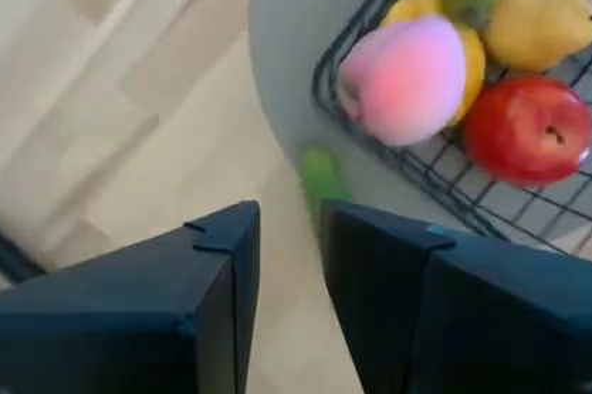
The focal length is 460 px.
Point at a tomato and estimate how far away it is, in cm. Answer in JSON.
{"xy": [530, 128], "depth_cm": 31.3}
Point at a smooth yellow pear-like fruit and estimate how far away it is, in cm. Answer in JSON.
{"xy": [545, 14], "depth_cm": 30.8}
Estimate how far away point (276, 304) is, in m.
0.401
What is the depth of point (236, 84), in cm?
38.4
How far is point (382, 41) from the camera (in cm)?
27.4
